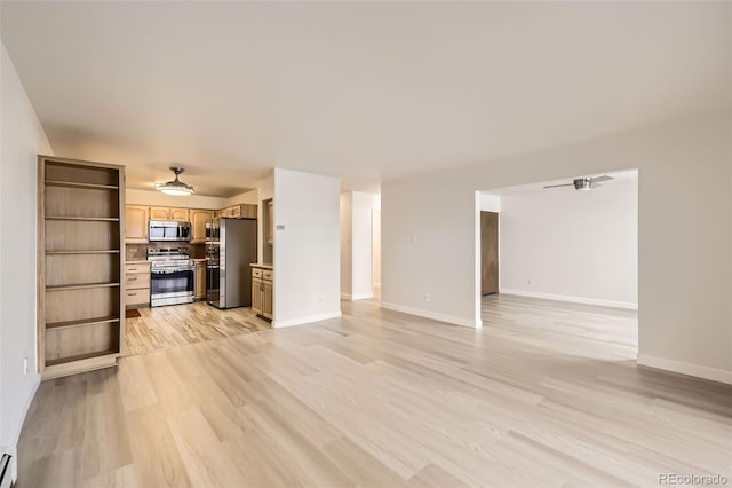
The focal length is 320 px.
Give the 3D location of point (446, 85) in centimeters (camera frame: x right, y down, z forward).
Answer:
(60, -117, 237)

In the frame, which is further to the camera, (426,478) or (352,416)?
(352,416)

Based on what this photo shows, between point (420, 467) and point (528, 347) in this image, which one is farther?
point (528, 347)

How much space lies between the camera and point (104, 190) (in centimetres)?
355

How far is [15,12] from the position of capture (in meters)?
1.61

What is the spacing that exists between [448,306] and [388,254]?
1580 millimetres

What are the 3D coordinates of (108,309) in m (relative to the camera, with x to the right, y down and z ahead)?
(-2.86, 0.73, 3.54)

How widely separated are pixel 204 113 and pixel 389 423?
118 inches

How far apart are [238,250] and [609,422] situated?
238 inches

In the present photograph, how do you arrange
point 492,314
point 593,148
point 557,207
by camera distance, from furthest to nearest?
point 557,207
point 492,314
point 593,148

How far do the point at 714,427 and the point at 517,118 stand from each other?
2745mm

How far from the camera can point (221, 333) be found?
14.8 feet

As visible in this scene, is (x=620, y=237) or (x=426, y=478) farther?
(x=620, y=237)

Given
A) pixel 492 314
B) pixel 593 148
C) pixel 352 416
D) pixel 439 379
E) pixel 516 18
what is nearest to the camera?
pixel 516 18

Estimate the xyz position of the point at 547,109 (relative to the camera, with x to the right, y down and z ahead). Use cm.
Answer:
(159, -118, 280)

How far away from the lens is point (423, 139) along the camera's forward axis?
3.62m

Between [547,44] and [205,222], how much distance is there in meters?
7.58

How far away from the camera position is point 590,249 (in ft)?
22.1

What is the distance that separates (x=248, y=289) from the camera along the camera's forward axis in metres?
6.54

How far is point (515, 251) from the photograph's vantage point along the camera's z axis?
8.00 m

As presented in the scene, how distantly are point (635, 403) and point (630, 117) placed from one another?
2513mm

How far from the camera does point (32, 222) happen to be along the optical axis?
2.79 meters

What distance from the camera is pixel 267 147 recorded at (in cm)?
389
